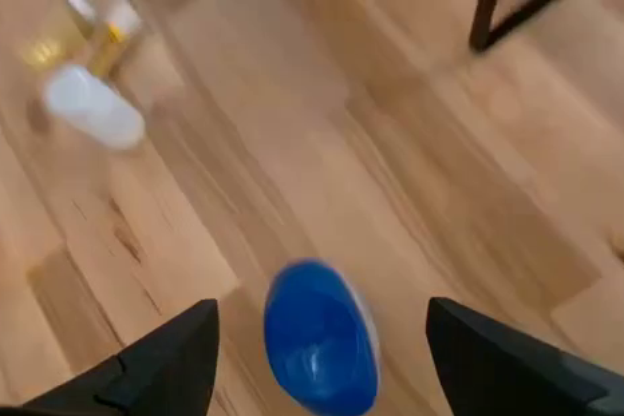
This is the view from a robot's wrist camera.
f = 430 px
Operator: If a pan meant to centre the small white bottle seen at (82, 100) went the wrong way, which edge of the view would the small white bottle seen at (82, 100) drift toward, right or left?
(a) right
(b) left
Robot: (b) left
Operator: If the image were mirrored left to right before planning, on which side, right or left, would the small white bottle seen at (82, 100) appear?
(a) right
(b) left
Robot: (a) right
